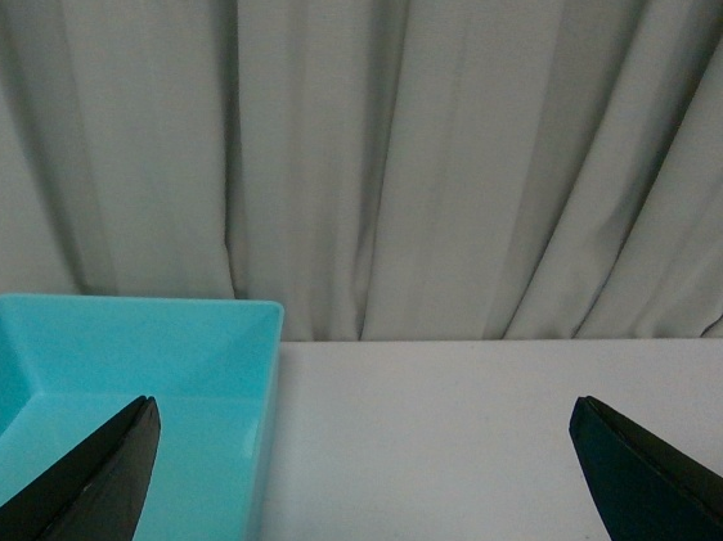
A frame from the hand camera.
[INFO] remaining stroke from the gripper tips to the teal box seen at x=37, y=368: 288mm
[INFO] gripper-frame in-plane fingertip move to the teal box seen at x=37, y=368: left by 255mm; down by 220mm
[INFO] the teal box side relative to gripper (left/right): left
